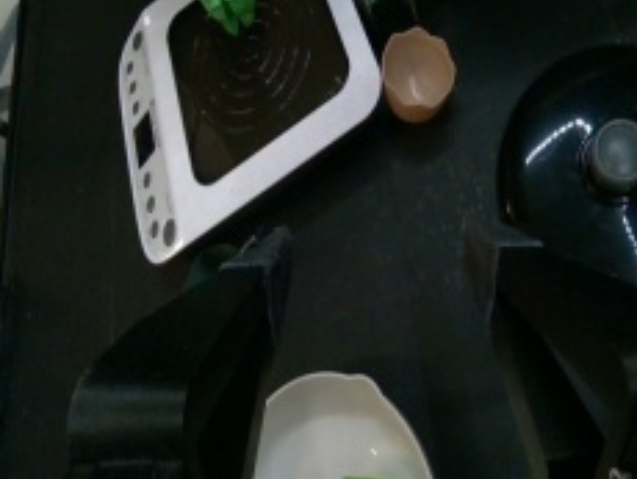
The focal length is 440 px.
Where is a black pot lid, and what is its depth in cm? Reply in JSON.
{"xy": [618, 164], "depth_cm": 20.6}
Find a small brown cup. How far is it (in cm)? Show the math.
Position in the image: (419, 73)
Edge pixels: (383, 74), (455, 74)
Apparent size = 455 - 383 = 72 px
True size: about 4.2 cm
Distance = focal length * true size / apparent size = 440 * 4.2 / 72 = 25.7 cm
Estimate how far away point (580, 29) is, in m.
0.258
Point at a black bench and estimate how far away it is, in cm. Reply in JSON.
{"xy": [419, 225], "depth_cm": 25.6}
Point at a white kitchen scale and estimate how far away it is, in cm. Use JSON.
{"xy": [245, 65], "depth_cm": 28.7}
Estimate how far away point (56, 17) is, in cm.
41.5
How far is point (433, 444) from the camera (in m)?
0.222
